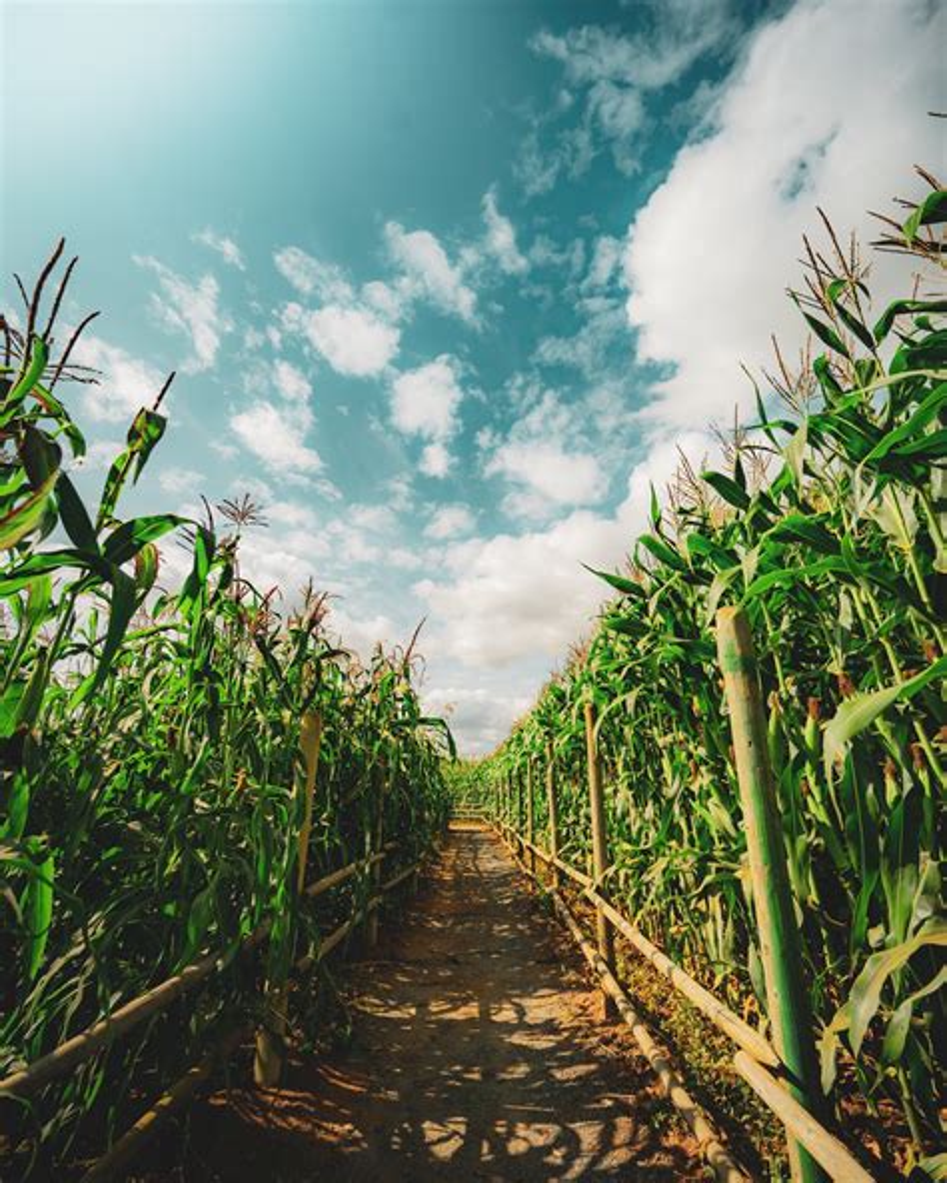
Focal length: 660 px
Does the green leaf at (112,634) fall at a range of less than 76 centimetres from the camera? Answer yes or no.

No

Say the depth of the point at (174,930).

209 centimetres

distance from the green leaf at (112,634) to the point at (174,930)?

118 centimetres

